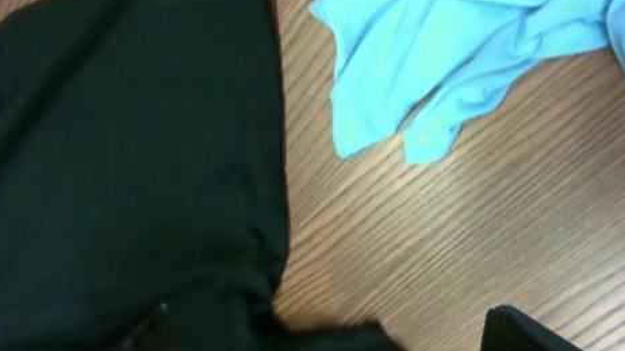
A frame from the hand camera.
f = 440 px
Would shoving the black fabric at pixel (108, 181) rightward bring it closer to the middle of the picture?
yes

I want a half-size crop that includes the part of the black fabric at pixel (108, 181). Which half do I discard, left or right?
right

